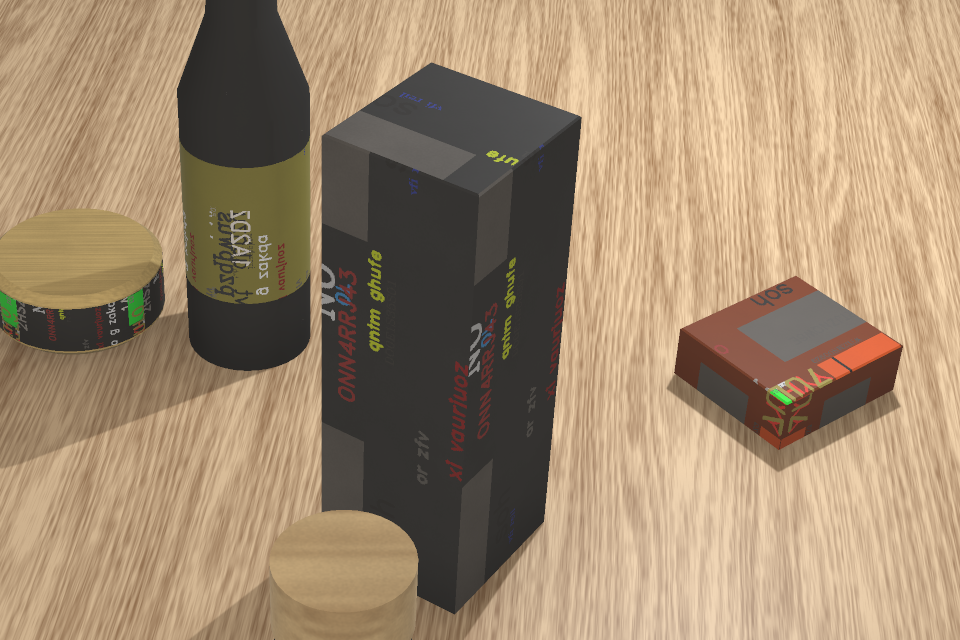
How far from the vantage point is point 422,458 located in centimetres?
75.6

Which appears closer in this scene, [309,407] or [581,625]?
[581,625]

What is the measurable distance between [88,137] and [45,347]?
209mm

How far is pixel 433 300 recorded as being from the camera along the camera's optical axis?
710 mm

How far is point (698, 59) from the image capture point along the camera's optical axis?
3.946 feet

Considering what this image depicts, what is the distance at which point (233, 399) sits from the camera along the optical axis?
35.53 inches

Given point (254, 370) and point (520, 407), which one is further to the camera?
point (254, 370)

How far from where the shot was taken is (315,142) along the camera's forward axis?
1.097 meters

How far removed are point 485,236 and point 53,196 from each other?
42.3 cm

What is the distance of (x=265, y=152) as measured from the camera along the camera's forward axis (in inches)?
33.52

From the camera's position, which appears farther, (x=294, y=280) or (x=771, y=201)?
(x=771, y=201)

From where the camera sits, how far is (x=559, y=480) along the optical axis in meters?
0.867

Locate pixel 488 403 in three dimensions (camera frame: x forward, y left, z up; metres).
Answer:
(0.744, -0.003, -0.033)

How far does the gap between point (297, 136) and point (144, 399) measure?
0.148 meters

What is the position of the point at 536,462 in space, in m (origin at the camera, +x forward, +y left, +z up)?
(0.809, -0.024, -0.061)

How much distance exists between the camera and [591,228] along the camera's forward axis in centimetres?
103.8

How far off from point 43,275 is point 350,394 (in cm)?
22.7

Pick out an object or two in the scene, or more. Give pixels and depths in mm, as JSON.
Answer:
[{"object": "box", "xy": [445, 317], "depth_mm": 710}]
